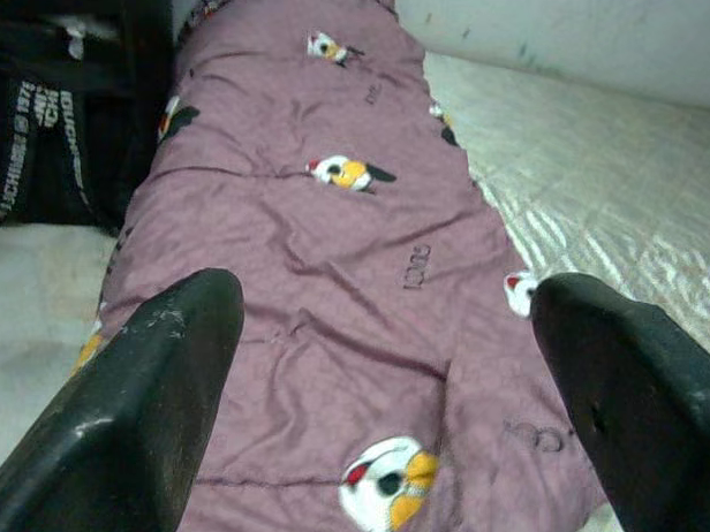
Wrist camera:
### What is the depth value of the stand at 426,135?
Not in the image.

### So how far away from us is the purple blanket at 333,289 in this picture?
Roughly 520 millimetres.

